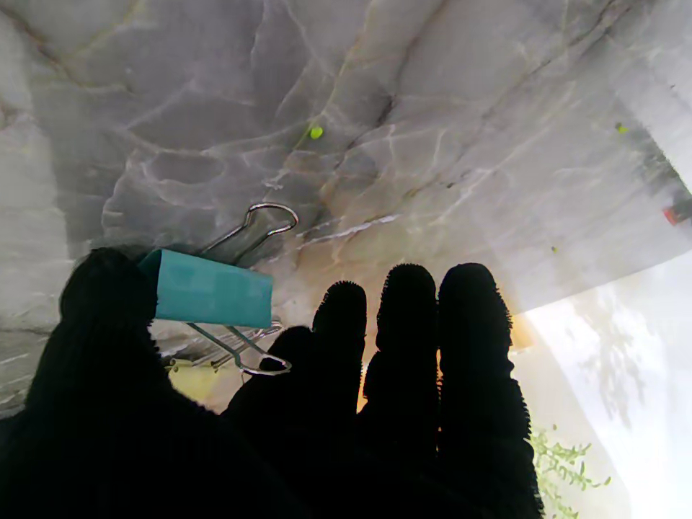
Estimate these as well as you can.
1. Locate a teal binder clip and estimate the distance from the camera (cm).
(210, 292), 12.4 cm
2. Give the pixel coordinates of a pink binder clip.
Not visible.
